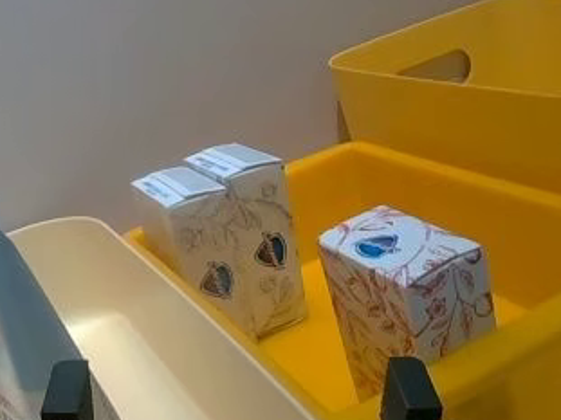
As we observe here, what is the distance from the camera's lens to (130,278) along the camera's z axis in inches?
16.05

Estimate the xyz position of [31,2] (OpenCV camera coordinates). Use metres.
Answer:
(-0.153, -0.127, 0.429)

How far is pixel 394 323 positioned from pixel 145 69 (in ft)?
0.934

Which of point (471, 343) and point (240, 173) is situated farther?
point (240, 173)

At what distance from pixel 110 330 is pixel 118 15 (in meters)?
0.205

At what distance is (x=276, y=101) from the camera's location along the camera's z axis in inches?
20.73

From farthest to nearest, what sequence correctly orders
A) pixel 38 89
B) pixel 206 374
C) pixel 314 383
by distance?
pixel 38 89
pixel 314 383
pixel 206 374

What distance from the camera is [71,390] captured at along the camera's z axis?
16.3cm

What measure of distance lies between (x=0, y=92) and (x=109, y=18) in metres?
0.084

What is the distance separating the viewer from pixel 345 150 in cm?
48.3

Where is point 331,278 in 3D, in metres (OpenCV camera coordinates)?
(0.020, 0.029, 0.297)

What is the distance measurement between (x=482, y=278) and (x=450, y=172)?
16.1 cm

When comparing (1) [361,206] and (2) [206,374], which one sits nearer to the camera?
(2) [206,374]

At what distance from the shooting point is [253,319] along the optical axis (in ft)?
1.322

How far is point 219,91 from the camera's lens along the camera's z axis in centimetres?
50.3

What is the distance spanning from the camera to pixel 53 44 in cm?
44.1

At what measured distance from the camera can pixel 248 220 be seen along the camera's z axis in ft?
1.267

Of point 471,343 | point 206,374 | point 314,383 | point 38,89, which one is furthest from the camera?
point 38,89

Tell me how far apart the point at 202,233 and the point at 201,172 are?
4.4 cm

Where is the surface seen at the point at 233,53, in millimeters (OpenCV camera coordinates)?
(-34, -109, 501)

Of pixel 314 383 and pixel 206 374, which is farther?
pixel 314 383

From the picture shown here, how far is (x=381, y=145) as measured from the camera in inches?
19.40

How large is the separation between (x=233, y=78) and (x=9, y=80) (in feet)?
0.503
